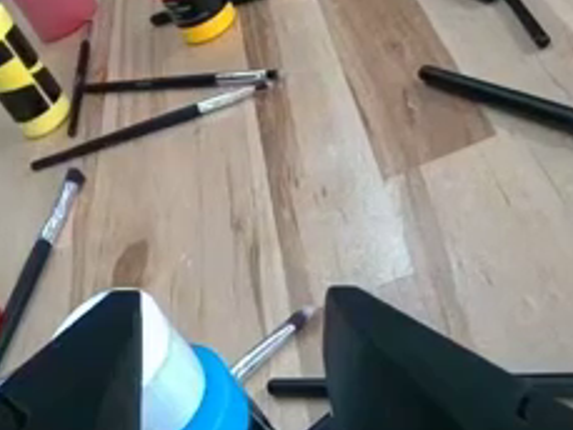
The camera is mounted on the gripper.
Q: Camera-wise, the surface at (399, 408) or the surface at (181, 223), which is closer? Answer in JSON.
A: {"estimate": "surface at (399, 408)"}
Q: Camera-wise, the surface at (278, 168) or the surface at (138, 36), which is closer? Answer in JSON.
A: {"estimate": "surface at (278, 168)"}
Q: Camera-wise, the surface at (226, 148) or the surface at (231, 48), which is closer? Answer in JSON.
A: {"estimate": "surface at (226, 148)"}
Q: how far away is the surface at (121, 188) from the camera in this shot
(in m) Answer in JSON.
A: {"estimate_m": 0.388}
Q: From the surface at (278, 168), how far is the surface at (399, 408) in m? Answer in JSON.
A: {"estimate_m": 0.269}
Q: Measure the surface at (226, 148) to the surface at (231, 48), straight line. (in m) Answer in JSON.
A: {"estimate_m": 0.088}
